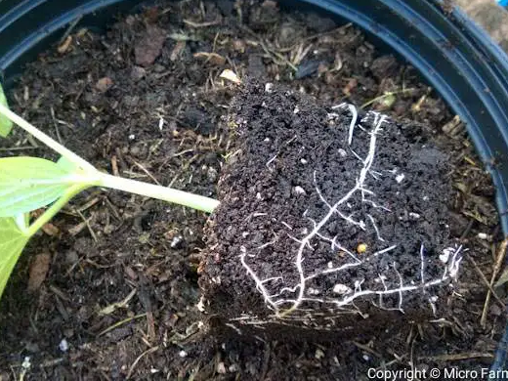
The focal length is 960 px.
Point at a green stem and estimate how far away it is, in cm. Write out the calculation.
Location: (159, 192)
Edges: (101, 179), (216, 206)
Size in pixels = sqrt((216 - 101)^2 + (206 - 179)^2) = 118 px
Real size ≈ 3.1 cm
Depth = focal length * real size / size in pixels = 960 * 3.1 / 118 = 25.2 cm
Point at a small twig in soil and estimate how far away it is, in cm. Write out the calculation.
Location: (493, 277)
Edges: (481, 325), (507, 236)
Size in pixels = sqrt((507 - 481)^2 + (325 - 236)^2) = 93 px
Real size ≈ 2.6 cm
Depth = focal length * real size / size in pixels = 960 * 2.6 / 93 = 26.8 cm
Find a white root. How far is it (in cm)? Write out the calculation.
Location: (343, 293)
Edges: (288, 324), (386, 117)
Size in pixels = sqrt((386 - 288)^2 + (324 - 117)^2) = 229 px
Real size ≈ 5.5 cm
Depth = focal length * real size / size in pixels = 960 * 5.5 / 229 = 23.1 cm
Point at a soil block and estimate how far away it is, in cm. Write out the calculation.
Location: (327, 222)
Edges: (228, 163), (450, 294)
Size in pixels = sqrt((450 - 228)^2 + (294 - 163)^2) = 258 px
Real size ≈ 6.4 cm
Depth = focal length * real size / size in pixels = 960 * 6.4 / 258 = 23.8 cm
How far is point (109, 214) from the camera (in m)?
0.289
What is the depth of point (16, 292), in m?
0.284
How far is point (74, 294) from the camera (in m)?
0.283
